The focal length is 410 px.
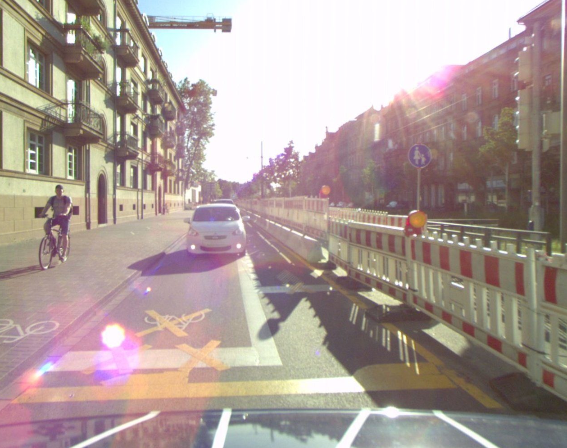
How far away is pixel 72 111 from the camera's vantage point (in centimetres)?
1740

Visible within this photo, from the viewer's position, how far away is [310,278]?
8.57m

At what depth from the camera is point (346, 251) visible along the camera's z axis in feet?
25.7

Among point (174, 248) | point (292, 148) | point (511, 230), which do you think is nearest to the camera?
point (174, 248)

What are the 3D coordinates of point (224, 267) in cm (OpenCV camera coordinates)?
(-158, 107, 1024)

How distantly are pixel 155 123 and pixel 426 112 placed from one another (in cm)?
4359

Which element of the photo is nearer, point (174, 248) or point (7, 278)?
point (7, 278)

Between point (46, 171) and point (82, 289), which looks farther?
point (46, 171)

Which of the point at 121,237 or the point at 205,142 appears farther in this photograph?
the point at 205,142

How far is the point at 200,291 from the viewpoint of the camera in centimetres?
754

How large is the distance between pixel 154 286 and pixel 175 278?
2.82 ft

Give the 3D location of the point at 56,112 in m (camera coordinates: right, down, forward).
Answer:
(-9.29, -4.52, 15.31)

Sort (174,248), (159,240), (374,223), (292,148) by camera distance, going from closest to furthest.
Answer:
(374,223) < (174,248) < (159,240) < (292,148)

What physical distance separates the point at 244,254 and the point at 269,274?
11.0ft

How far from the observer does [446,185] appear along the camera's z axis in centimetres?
5804

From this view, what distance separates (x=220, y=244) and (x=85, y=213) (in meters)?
11.2

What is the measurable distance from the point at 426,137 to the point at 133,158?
48.9 metres

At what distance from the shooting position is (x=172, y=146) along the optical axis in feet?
147

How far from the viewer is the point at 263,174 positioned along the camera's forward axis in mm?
50990

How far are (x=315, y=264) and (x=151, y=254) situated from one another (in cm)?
513

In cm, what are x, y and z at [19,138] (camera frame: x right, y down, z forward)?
(-890, -286, 1250)

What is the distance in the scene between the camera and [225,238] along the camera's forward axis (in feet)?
38.2

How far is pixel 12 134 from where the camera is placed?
1210cm
